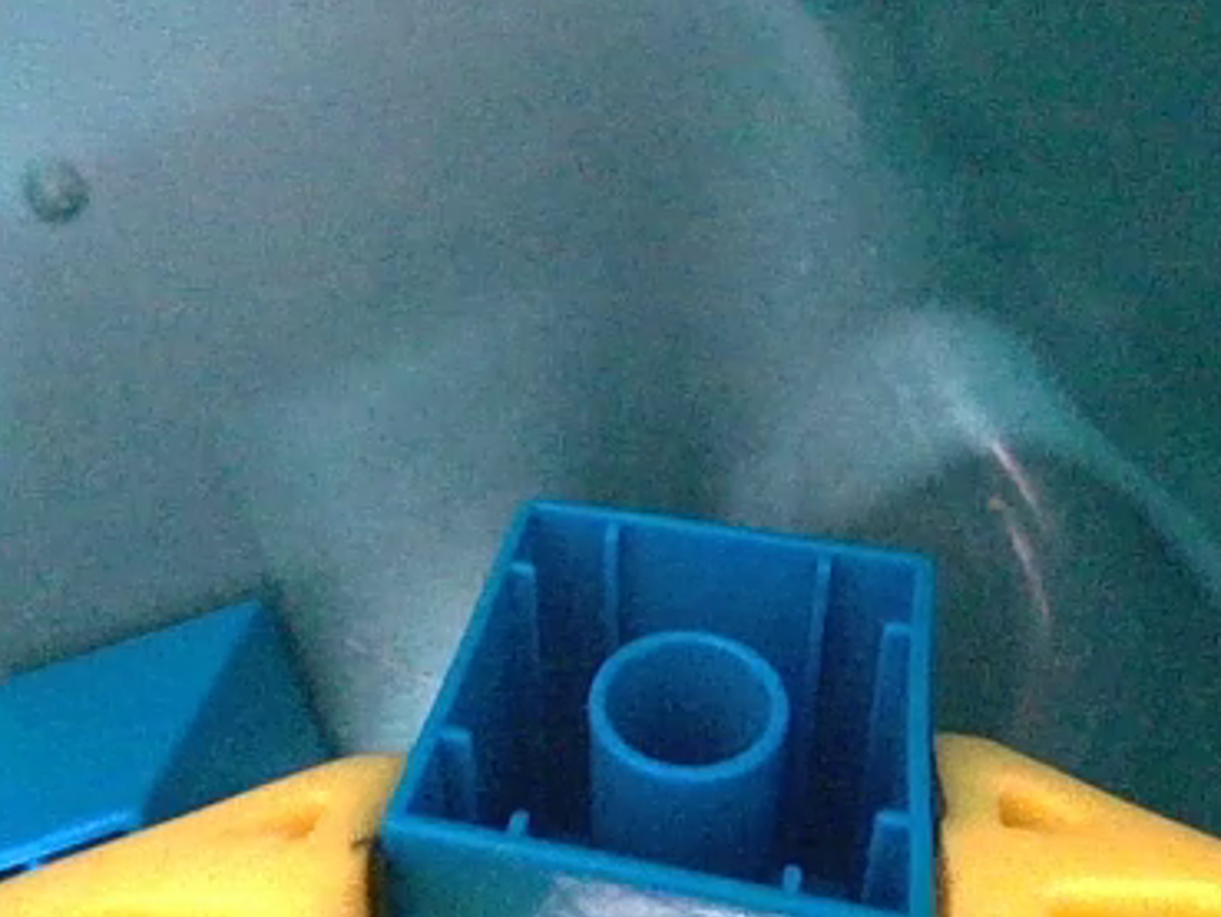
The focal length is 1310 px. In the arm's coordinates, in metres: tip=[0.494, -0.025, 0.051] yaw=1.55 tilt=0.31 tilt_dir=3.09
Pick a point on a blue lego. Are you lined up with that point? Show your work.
Blue lego: at (663, 825)
Spot straight below the gripper: (654, 820)
Gap right in the picture ≈ 0.000 m
Gap up in the picture ≈ 0.005 m
Picture right, in the arm's axes = (cos(yaw), sin(yaw)) = (cos(1.55), sin(1.55)) = (0.021, 1.000)
Picture up, in the arm's axes = (-sin(yaw), cos(yaw)) = (-1.000, 0.021)
Move = gap right · picture right + gap up · picture up = 0.000 · (0.021, 1.000) + 0.005 · (-1.000, 0.021) = (-0.005, 0.000) m
Target = tip + move = (0.494, -0.025) + (-0.005, 0.000) = (0.489, -0.025) m
Distance to move = √((-0.005)² + 0.000²) = 0.005 m
Lined up (within 0.02 m)? 0.005 < 0.02, so yes
